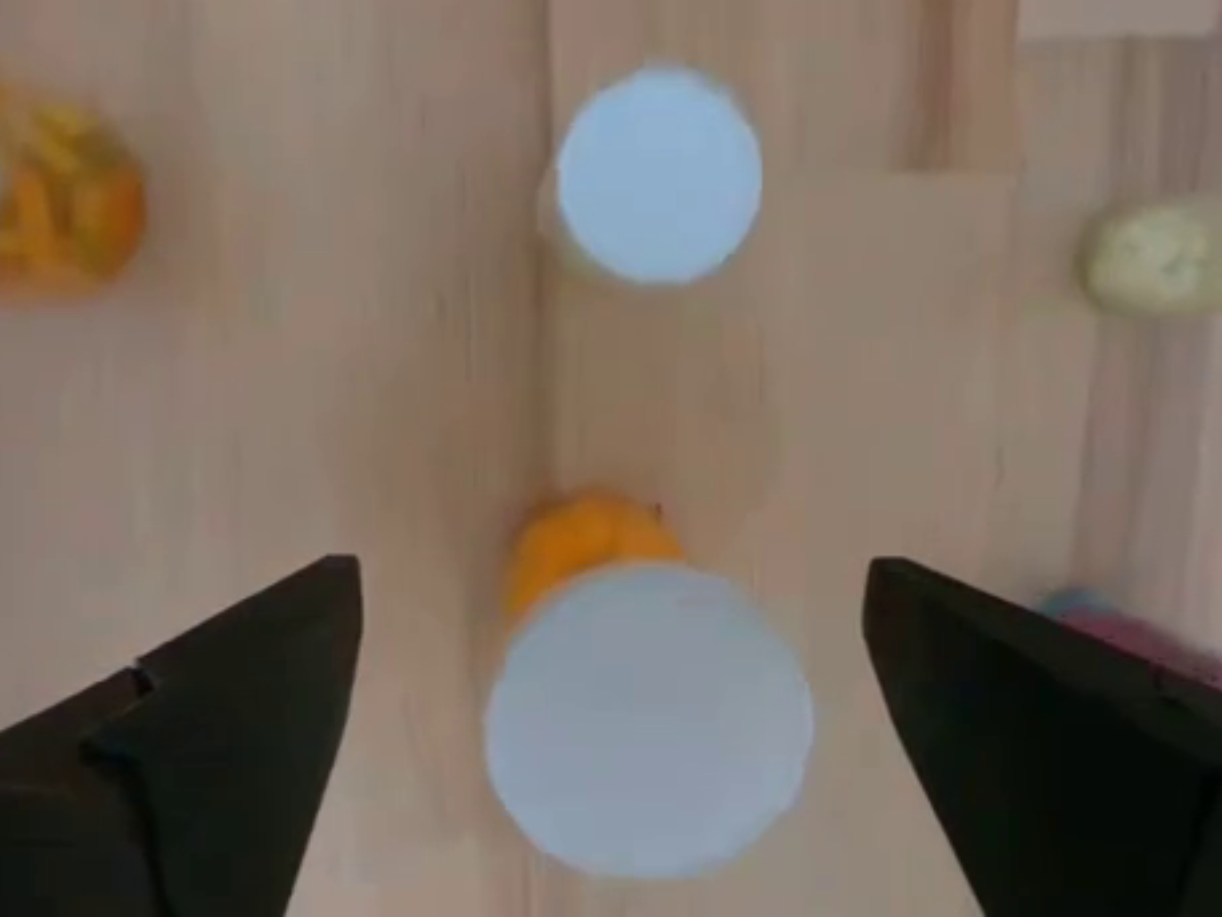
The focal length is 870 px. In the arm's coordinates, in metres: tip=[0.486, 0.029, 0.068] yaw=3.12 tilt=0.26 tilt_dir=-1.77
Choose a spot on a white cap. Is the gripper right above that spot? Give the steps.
White cap: at (648, 717)
Spot straight below the gripper: (627, 584)
Gap right in the picture ~ 0.002 m
Gap up in the picture ~ -0.018 m
Picture right, in the arm's axes = (cos(yaw), sin(yaw)) = (cos(3.12), sin(3.12)) = (-1.000, 0.022)
Picture up, in the arm's axes = (-sin(yaw), cos(yaw)) = (-0.022, -1.000)
Move = gap right * picture right + gap up * picture up = 0.002 * (-1.000, 0.022) + (-0.018) * (-0.022, -1.000) = (-0.002, 0.018) m
Goal = tip + move = (0.486, 0.029) + (-0.002, 0.018) = (0.484, 0.047) m
Distance to move = sqrt((-0.002)**2 + 0.018**2) = 0.018 m
Lined up (within 0.02 m)? 0.018 < 0.02, so yes
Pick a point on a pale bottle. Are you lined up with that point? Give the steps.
Pale bottle: at (1204, 249)
Spot straight below the gripper: (627, 584)
Gap right in the picture ~ 0.110 m
Gap up in the picture ~ 0.047 m
Picture right, in the arm's axes = (cos(yaw), sin(yaw)) = (cos(3.12), sin(3.12)) = (-1.000, 0.022)
Picture up, in the arm's axes = (-sin(yaw), cos(yaw)) = (-0.022, -1.000)
Move = gap right * picture right + gap up * picture up = 0.110 * (-1.000, 0.022) + 0.047 * (-0.022, -1.000) = (-0.111, -0.045) m
Goal = tip + move = (0.486, 0.029) + (-0.111, -0.045) = (0.375, -0.016) m
Distance to move = sqrt((-0.111)**2 + (-0.045)**2) = 0.120 m
Lined up (within 0.02 m)? 0.120 >= 0.02, so no
